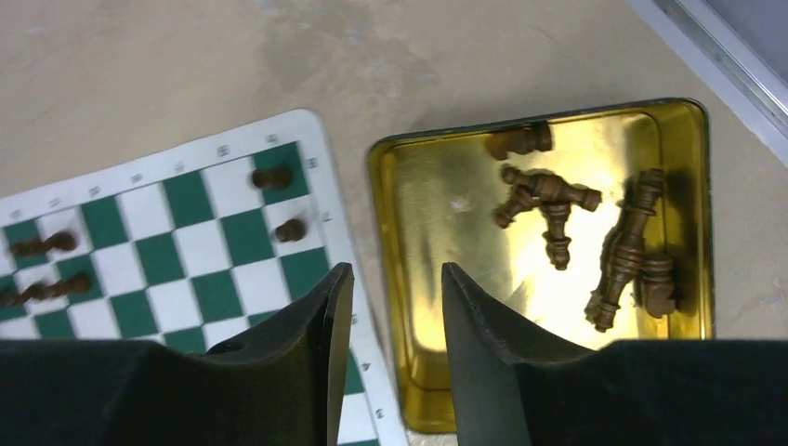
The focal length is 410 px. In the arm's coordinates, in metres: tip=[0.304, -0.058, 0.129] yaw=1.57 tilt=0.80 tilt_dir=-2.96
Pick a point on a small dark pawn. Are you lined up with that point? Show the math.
Small dark pawn: pixel (291, 231)
Spot straight below the gripper: (431, 232)
Error right in the image ~ -0.092 m
Error up in the image ~ 0.000 m
Image right, in the arm's axes = (cos(yaw), sin(yaw)) = (cos(1.57), sin(1.57)) = (0.001, 1.000)
Image up, in the arm's axes = (-sin(yaw), cos(yaw)) = (-1.000, 0.001)
Move = error right * image right + error up * image up = -0.092 * (0.001, 1.000) + 0.000 * (-1.000, 0.001) = (0.000, -0.092) m
Target = tip + move = (0.304, -0.058) + (0.000, -0.092) = (0.304, -0.150) m
Distance to move = sqrt(0.000**2 + (-0.092)**2) = 0.092 m
Lined up (within 0.02 m)? 0.092 >= 0.02, so no
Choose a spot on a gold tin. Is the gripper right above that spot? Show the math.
Gold tin: pixel (439, 188)
Spot straight below the gripper: (431, 232)
Error right in the image ~ 0.005 m
Error up in the image ~ 0.028 m
Image right, in the arm's axes = (cos(yaw), sin(yaw)) = (cos(1.57), sin(1.57)) = (0.001, 1.000)
Image up, in the arm's axes = (-sin(yaw), cos(yaw)) = (-1.000, 0.001)
Move = error right * image right + error up * image up = 0.005 * (0.001, 1.000) + 0.028 * (-1.000, 0.001) = (-0.028, 0.005) m
Target = tip + move = (0.304, -0.058) + (-0.028, 0.005) = (0.276, -0.053) m
Distance to move = sqrt((-0.028)**2 + 0.005**2) = 0.028 m
Lined up (within 0.02 m)? 0.028 >= 0.02, so no
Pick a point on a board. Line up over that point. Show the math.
Board: pixel (168, 216)
Spot straight below the gripper: (431, 232)
Error right in the image ~ -0.193 m
Error up in the image ~ 0.008 m
Image right, in the arm's axes = (cos(yaw), sin(yaw)) = (cos(1.57), sin(1.57)) = (0.001, 1.000)
Image up, in the arm's axes = (-sin(yaw), cos(yaw)) = (-1.000, 0.001)
Move = error right * image right + error up * image up = -0.193 * (0.001, 1.000) + 0.008 * (-1.000, 0.001) = (-0.008, -0.193) m
Target = tip + move = (0.304, -0.058) + (-0.008, -0.193) = (0.296, -0.251) m
Distance to move = sqrt((-0.008)**2 + (-0.193)**2) = 0.193 m
Lined up before moving (within 0.02 m)? 0.193 >= 0.02, so no
